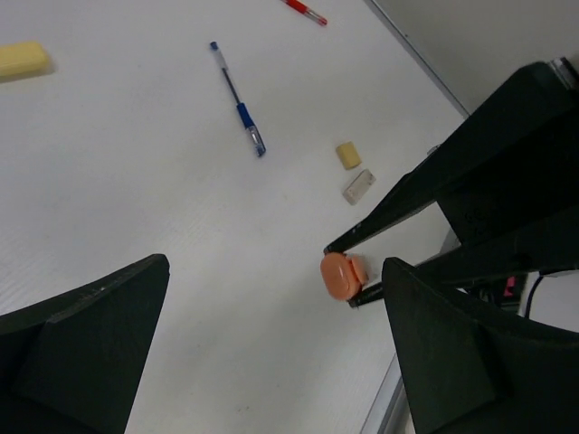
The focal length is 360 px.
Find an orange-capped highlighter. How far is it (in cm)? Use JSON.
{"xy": [345, 275], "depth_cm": 17.1}
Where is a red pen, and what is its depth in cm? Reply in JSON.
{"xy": [322, 23], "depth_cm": 52.0}
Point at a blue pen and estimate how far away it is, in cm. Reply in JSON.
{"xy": [248, 122], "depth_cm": 40.3}
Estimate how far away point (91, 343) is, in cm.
9.3
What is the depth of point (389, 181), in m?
0.496
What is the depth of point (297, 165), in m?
0.426
